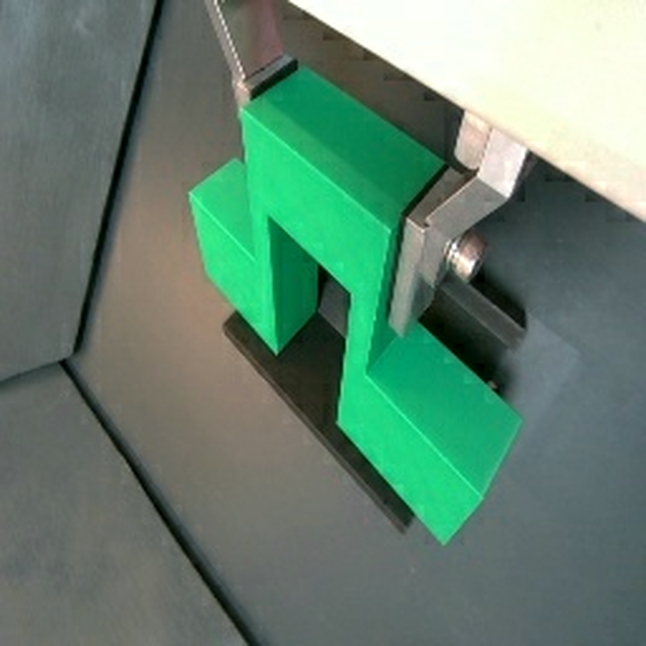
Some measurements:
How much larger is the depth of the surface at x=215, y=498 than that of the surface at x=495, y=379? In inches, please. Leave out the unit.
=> 3.7
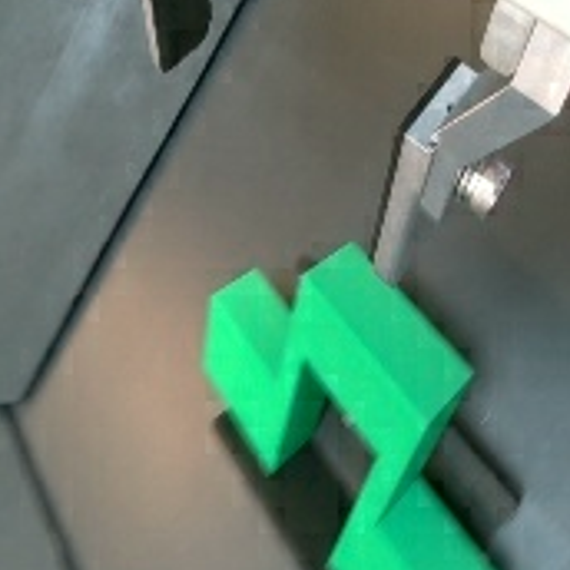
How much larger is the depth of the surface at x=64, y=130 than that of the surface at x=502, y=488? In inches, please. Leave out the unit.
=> 5.4
